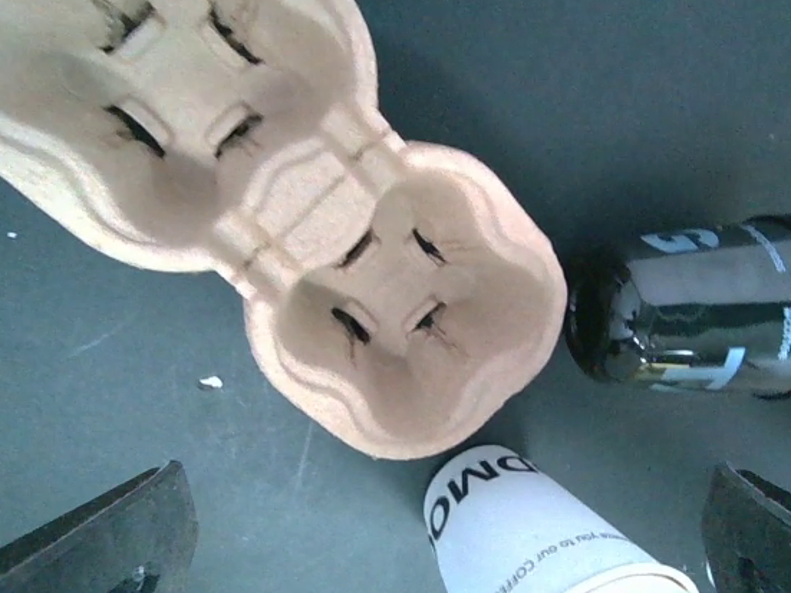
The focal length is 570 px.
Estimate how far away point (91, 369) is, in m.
0.221
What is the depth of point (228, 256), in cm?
17.3
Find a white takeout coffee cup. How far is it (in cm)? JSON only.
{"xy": [559, 559], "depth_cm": 19.1}
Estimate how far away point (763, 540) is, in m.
0.077
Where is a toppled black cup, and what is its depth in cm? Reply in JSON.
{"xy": [717, 307], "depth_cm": 22.5}
